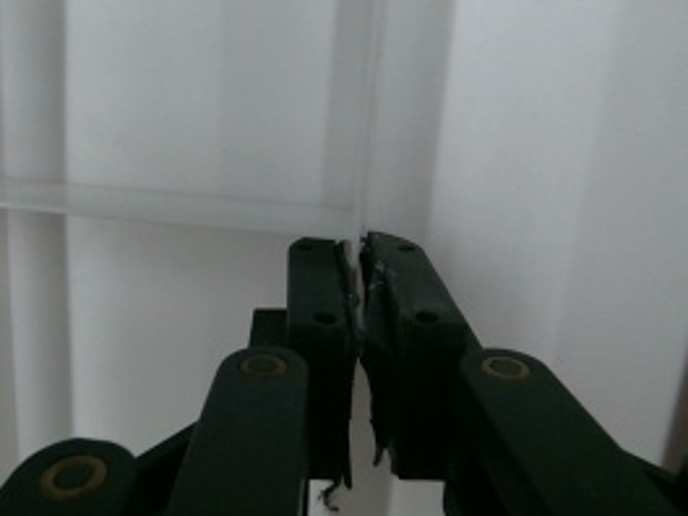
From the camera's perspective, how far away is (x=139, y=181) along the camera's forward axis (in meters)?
0.148

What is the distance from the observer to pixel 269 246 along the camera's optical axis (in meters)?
0.147

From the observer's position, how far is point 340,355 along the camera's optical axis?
0.264ft

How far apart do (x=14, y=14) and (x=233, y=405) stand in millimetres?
135

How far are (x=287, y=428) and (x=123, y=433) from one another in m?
0.122

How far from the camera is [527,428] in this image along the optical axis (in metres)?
0.064

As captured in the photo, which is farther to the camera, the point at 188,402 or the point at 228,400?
the point at 188,402

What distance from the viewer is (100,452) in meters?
0.059

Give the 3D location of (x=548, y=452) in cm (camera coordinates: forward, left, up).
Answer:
(6.1, -2.1, -2.0)

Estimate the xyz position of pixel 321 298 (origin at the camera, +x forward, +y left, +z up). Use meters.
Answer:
(0.088, 0.004, -0.006)

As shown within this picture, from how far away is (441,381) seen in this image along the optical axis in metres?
0.081

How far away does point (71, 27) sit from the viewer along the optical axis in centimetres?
14.1

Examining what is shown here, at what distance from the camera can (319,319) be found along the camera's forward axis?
83mm

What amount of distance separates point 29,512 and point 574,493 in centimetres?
5.1

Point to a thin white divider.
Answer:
(366, 97)

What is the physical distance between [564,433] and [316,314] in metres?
0.036
